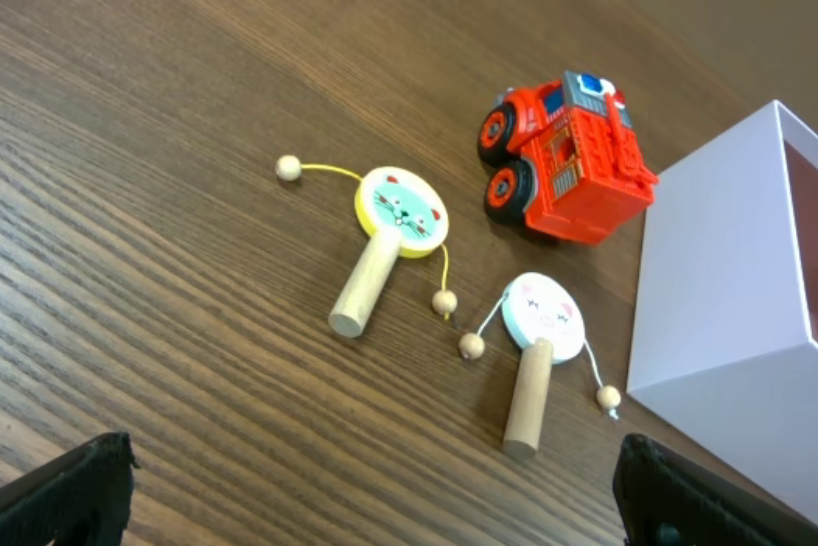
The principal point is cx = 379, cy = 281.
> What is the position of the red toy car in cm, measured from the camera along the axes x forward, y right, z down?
24.1, 9.3, -4.8
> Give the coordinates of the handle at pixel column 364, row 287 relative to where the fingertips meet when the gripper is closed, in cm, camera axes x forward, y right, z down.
11.7, -0.4, -3.1
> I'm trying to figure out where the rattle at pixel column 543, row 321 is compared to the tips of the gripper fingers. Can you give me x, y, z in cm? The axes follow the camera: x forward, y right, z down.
16.4, 8.7, -1.3
